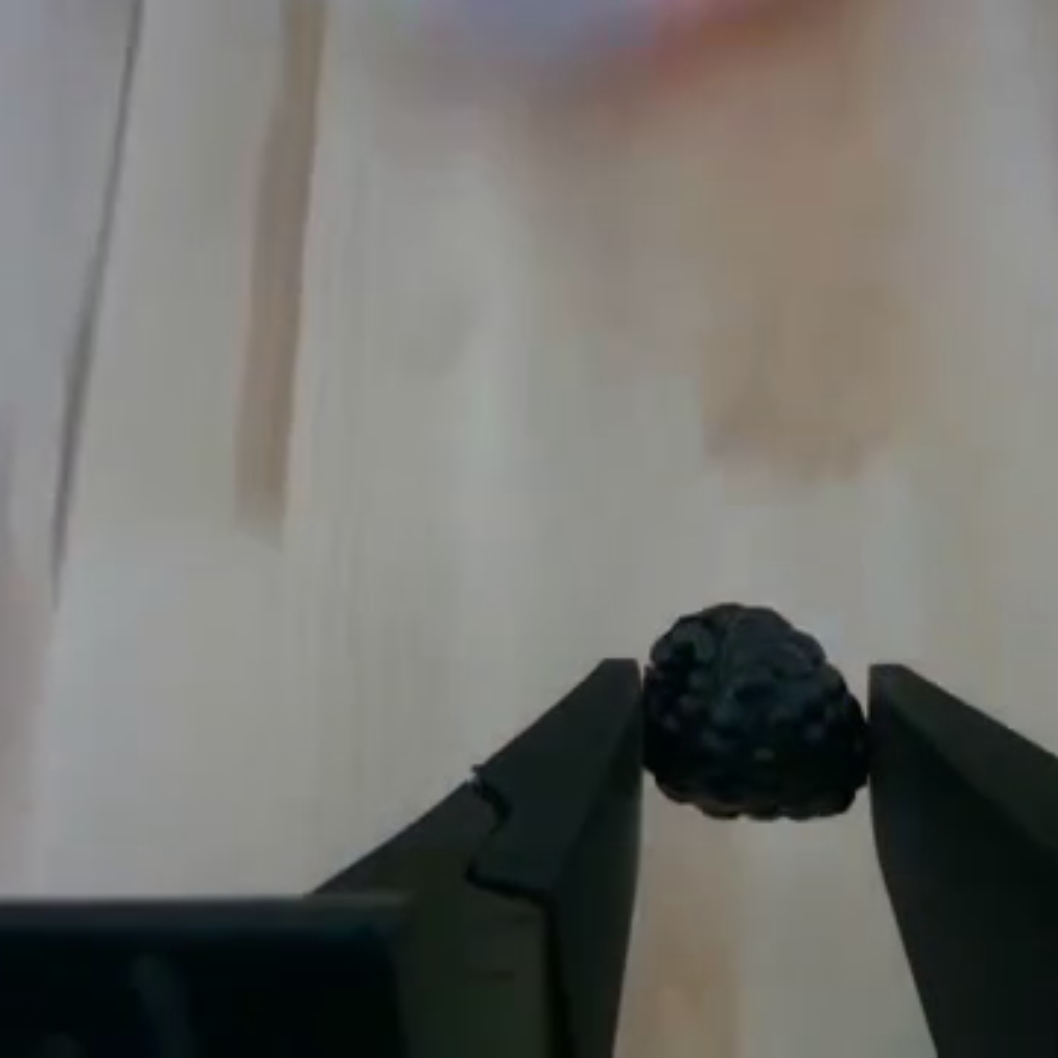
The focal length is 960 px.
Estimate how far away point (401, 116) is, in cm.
26.0
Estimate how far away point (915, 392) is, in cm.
24.7
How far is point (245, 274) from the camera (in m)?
0.24
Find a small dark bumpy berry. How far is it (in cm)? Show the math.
Pixel: (750, 715)
Edges: (756, 606), (756, 818)
Span in the image = 818 − 606 = 212 px
Actual span ≈ 2.4 cm
Distance = focal length × actual span ÷ span in the image = 960 × 2.4 ÷ 212 = 10.9 cm
